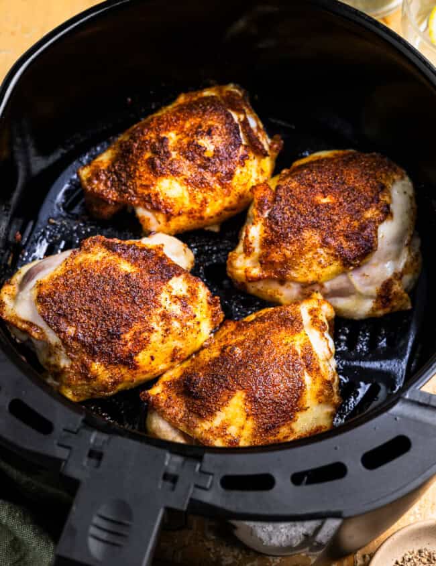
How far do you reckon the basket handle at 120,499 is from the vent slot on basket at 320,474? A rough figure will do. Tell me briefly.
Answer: 11 centimeters
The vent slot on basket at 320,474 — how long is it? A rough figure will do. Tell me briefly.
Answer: 3 centimeters.
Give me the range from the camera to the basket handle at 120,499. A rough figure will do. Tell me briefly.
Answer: Close to 47 centimeters.
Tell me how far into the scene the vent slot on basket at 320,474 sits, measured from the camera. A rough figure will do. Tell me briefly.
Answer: 52 centimeters or so.
